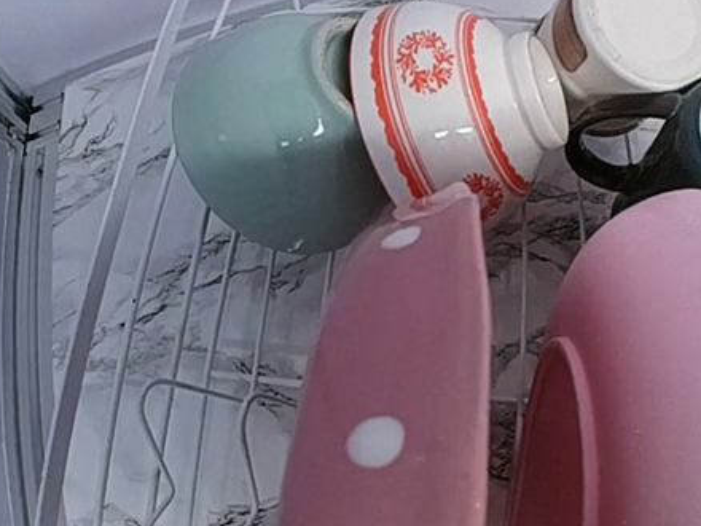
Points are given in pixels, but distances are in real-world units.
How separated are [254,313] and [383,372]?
214mm

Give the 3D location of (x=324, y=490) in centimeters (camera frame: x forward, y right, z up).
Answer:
(6.1, -0.3, -2.7)

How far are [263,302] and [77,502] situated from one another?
15.4cm

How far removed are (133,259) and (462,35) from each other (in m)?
0.217

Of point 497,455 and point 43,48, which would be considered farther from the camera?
point 43,48

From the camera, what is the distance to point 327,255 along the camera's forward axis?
280mm

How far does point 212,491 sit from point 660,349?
230mm

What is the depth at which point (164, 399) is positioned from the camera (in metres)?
0.264

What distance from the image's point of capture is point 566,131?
206 millimetres

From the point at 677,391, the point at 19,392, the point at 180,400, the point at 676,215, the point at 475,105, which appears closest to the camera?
the point at 677,391

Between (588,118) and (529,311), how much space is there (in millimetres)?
98

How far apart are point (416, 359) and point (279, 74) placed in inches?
6.32

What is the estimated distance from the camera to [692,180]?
161mm

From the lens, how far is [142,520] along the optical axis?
0.793 ft

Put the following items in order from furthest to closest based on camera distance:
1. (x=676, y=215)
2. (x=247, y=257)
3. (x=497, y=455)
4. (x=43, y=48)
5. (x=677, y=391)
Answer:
(x=43, y=48) > (x=247, y=257) > (x=497, y=455) > (x=676, y=215) > (x=677, y=391)

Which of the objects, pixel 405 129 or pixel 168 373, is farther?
pixel 168 373

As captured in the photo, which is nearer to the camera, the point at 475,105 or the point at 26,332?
the point at 475,105

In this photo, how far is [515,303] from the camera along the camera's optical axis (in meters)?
0.260

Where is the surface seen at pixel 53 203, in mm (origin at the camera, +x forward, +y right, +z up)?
(331, -204, 44)

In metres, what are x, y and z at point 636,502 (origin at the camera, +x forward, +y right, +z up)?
(0.063, 0.040, -0.032)

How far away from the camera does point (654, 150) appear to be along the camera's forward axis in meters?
0.190

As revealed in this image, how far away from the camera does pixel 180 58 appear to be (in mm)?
354

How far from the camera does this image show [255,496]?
0.241 meters
